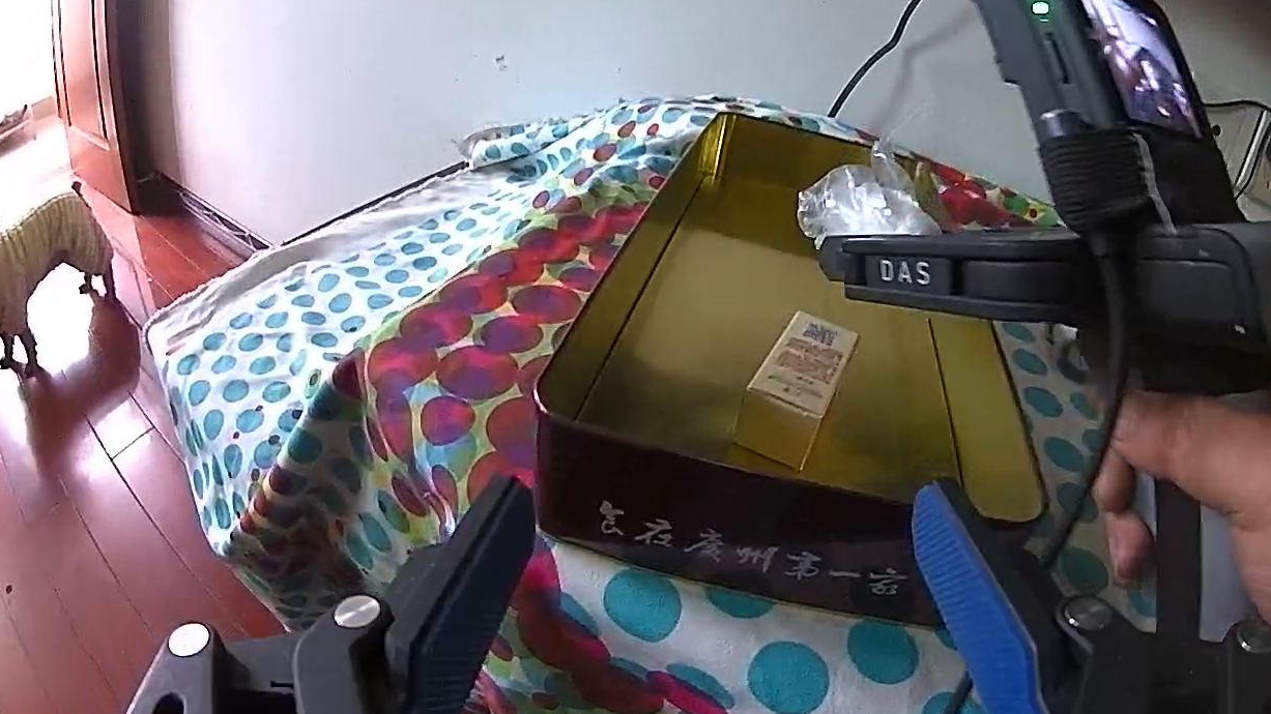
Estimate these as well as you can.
* **closer to viewer the small beige carton located at (786, 399) vs the long gold tin box located at (642, 474):** the long gold tin box
* **required jaw opening for the small beige carton located at (786, 399):** 28 millimeters
* **the small beige carton located at (786, 399) → the long gold tin box located at (642, 474) length:** 69 millimeters
